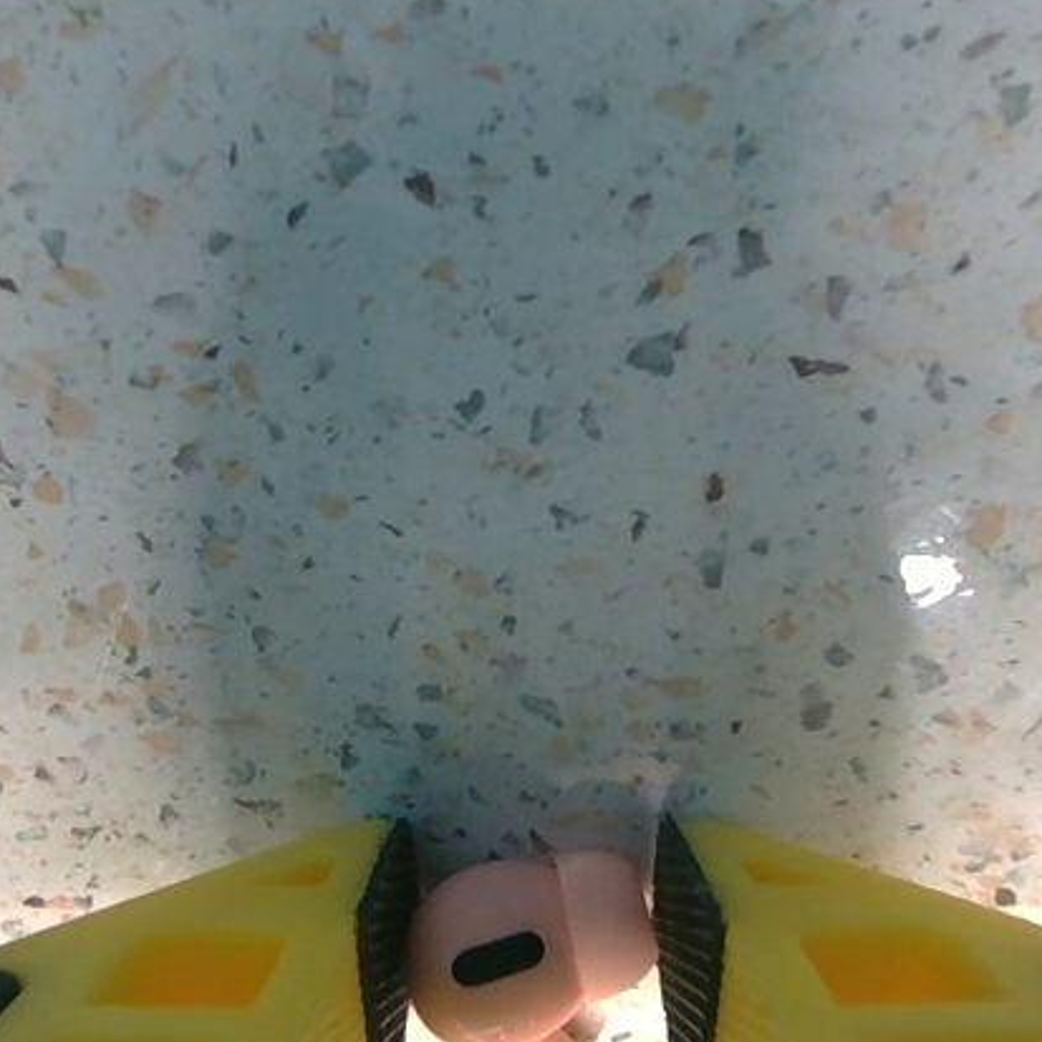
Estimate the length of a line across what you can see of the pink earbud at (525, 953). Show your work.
Actual span ≈ 1.9 cm
Edges: (417, 912), (622, 991)
Span in the image = √((622 − 417)² + (991 − 912)²) = 220 px
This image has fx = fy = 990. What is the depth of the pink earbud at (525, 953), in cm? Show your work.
Depth = focal length × actual span ÷ span in the image = 990 × 1.9 ÷ 220 = 8.6 cm
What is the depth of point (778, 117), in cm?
6.8
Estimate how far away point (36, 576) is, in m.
0.085
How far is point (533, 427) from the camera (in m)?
0.077
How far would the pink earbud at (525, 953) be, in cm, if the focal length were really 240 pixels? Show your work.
Depth = focal length × actual span ÷ span in the image = 240 × 1.9 ÷ 220 = 2.1 cm
